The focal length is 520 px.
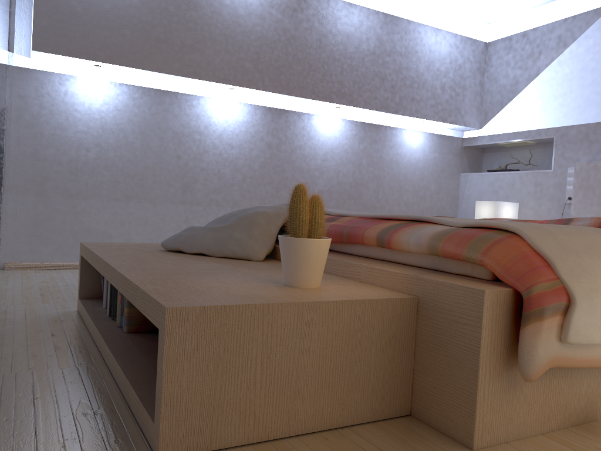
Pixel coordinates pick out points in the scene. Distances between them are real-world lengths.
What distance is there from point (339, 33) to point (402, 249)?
10.3 feet

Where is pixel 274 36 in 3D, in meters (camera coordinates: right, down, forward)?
(-0.19, -1.43, 3.94)

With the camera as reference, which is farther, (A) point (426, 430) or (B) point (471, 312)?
(A) point (426, 430)

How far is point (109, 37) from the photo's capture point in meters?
3.38

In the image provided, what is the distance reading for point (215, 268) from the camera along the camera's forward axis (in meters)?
1.67

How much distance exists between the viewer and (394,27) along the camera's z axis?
447 centimetres

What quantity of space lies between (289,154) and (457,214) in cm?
199

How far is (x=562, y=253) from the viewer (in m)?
1.25

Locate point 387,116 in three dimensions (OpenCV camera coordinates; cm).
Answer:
(77, -97, 466)

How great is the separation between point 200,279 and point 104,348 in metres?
0.48

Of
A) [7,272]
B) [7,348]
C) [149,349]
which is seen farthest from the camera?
[7,272]

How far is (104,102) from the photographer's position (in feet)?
11.8

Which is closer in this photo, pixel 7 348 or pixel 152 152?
pixel 7 348

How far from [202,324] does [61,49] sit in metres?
2.86

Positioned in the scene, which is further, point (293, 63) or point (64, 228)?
point (293, 63)

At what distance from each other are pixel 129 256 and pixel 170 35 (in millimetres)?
2228

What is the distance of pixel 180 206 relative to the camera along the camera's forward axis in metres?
3.89

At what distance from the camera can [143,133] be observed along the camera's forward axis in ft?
12.2

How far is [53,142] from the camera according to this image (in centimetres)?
346

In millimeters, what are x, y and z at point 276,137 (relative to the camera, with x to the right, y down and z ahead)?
(-198, -714, 4237)

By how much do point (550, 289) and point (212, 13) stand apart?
325cm

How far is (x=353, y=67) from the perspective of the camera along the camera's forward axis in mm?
4291

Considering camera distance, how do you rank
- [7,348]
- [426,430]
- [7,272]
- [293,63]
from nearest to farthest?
[426,430] → [7,348] → [7,272] → [293,63]
